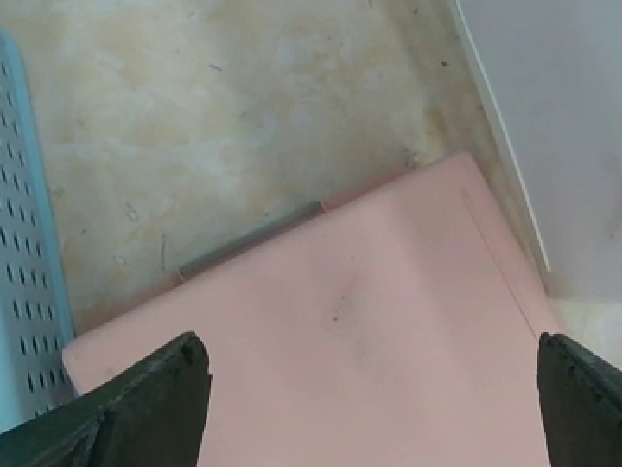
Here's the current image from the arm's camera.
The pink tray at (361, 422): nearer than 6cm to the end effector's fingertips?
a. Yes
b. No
b.
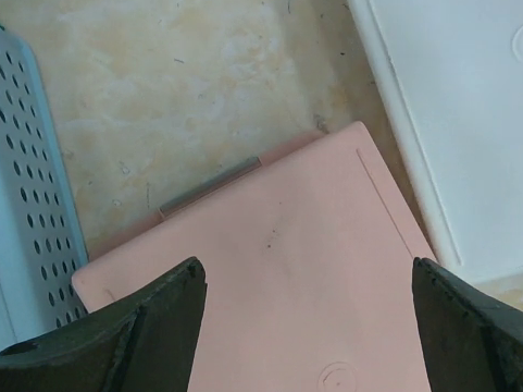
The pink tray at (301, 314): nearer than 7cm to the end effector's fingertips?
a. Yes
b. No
b.
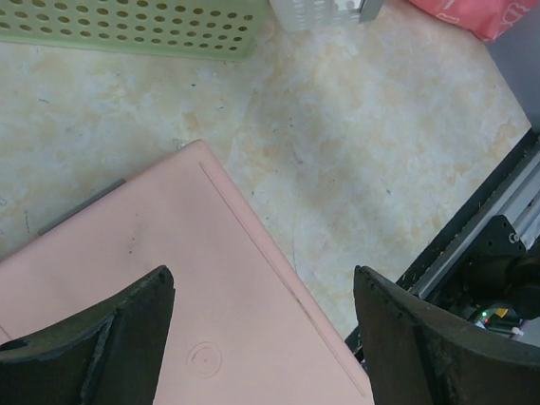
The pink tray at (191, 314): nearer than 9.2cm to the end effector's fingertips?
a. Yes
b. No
b.
